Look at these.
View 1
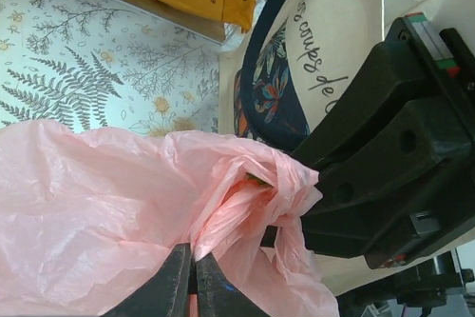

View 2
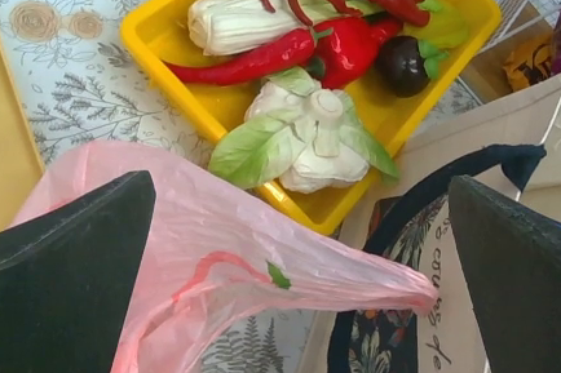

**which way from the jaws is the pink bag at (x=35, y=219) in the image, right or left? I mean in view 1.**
left

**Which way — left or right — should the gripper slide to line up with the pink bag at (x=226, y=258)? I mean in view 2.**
left

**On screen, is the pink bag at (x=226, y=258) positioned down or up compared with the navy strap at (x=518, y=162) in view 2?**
down

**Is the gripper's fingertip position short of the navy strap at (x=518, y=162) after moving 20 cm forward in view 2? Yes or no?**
no

